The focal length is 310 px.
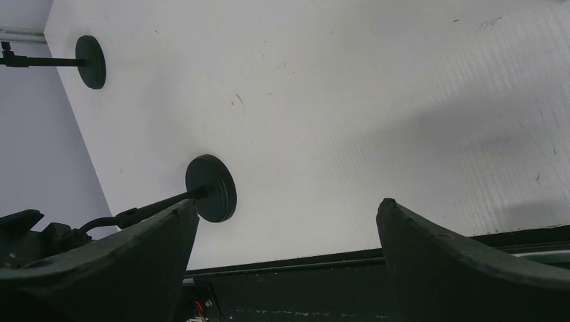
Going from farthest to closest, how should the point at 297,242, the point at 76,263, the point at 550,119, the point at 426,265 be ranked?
1. the point at 297,242
2. the point at 550,119
3. the point at 426,265
4. the point at 76,263

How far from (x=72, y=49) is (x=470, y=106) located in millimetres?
868

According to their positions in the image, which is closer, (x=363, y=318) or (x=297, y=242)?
(x=363, y=318)

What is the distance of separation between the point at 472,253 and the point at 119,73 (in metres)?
0.696

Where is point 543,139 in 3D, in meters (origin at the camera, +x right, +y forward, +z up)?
(0.194, 0.227, 0.016)

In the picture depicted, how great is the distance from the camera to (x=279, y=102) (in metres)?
0.379

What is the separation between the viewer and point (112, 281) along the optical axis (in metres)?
0.078

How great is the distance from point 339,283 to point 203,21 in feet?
1.298

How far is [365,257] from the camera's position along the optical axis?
35.3 centimetres

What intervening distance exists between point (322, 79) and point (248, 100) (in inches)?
4.69

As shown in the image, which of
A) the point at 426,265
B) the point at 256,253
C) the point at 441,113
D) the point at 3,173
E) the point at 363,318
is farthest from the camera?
the point at 3,173

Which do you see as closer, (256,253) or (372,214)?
(372,214)

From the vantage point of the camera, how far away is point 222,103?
446 mm

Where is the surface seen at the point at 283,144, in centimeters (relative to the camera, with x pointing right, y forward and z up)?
(-0.1, 39.0, 2.1)

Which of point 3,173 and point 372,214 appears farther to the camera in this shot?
point 3,173

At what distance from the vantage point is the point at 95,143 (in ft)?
2.615

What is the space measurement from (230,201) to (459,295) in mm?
420

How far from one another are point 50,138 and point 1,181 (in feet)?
0.486

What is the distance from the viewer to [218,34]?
42.0cm

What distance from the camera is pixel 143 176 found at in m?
0.663

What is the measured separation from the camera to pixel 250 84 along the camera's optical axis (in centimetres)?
40.4

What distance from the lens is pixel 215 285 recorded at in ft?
1.870

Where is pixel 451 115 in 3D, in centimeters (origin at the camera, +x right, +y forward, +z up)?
(14.3, 26.2, 3.9)
